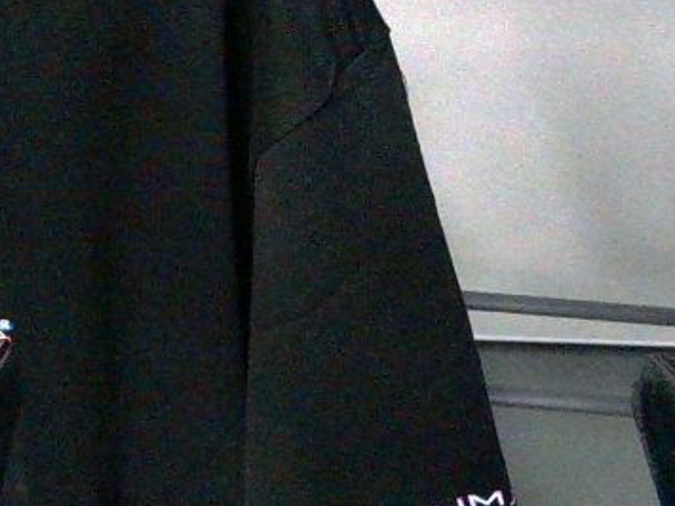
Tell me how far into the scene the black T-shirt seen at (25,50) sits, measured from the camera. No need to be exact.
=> 23 cm
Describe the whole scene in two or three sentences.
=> A black garment with a sleeve fills the left and middle of the view, and part of some white lettering shows at the bottom of the sleeve. Behind it on the right is a pale grey surface with a grey horizontal bar or ridge across it. Small parts of other things show at the left and right edges.
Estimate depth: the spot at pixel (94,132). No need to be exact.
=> 25 cm
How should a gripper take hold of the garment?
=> Pinch a fold of fabric gently.
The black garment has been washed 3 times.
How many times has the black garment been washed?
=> The black garment has been washed 3 times.
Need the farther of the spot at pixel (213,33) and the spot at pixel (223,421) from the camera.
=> the spot at pixel (223,421)
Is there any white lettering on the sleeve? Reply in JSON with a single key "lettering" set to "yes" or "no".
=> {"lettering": "yes"}
